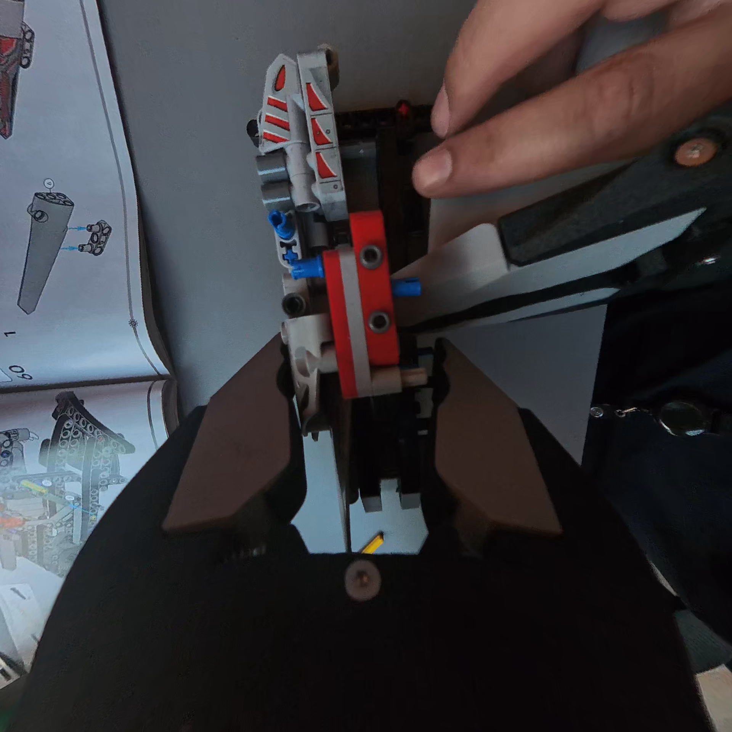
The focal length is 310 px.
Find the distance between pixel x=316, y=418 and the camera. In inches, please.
Around 3.8 inches.
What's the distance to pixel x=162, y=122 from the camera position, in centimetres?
It's about 14.3 centimetres away.
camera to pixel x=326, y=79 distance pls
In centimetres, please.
Around 8.8 centimetres.
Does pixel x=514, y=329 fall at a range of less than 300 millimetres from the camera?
Yes.
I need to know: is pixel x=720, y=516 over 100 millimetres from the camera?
Yes.
